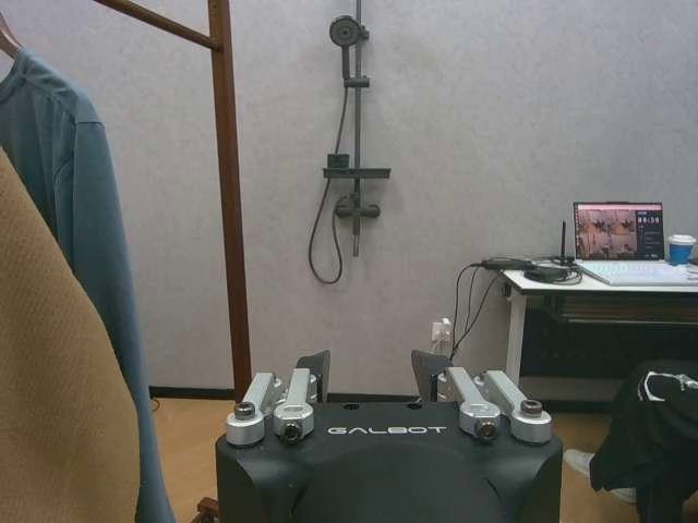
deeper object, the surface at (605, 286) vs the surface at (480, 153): surface at (480, 153)
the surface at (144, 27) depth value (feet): 6
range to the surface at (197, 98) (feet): 6
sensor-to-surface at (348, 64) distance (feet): 6
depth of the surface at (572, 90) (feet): 6
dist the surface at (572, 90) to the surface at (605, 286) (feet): 3
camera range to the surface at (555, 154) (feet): 6
